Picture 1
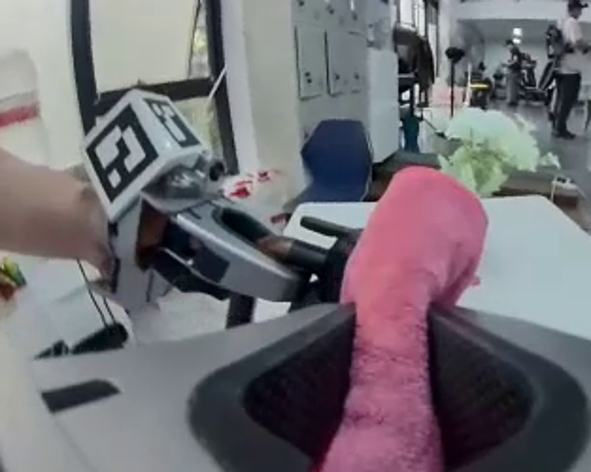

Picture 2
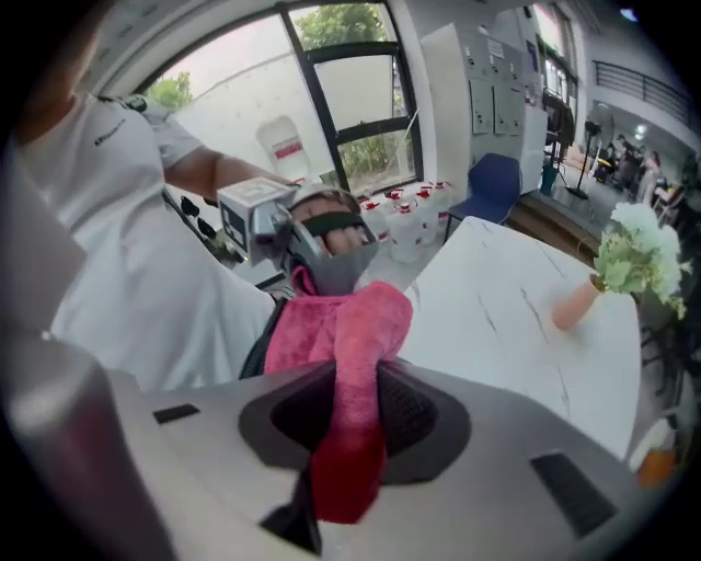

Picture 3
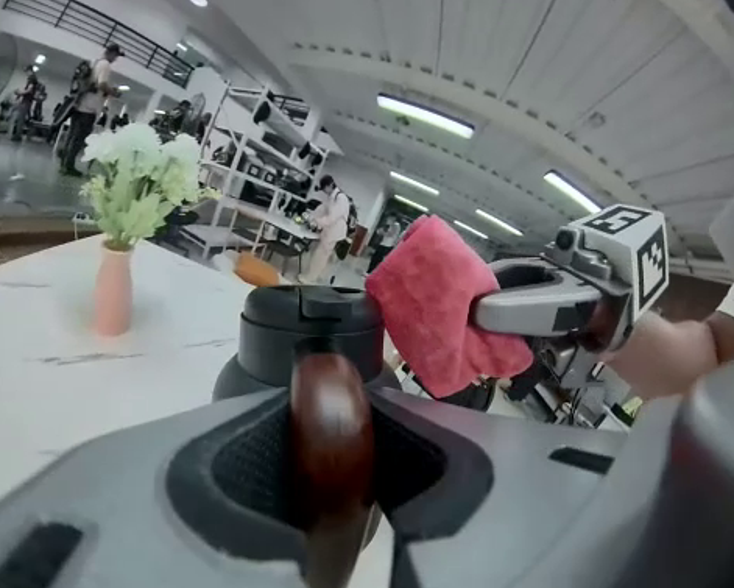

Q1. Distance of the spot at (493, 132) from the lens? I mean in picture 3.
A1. 100.8 in

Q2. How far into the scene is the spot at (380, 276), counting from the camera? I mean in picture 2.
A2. 56.4 in

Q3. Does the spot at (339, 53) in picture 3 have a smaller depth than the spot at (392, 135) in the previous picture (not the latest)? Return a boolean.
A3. false

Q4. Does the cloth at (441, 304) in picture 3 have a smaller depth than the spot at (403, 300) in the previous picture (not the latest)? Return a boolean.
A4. false

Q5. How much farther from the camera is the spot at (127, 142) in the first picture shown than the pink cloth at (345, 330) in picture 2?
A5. 3.4 in

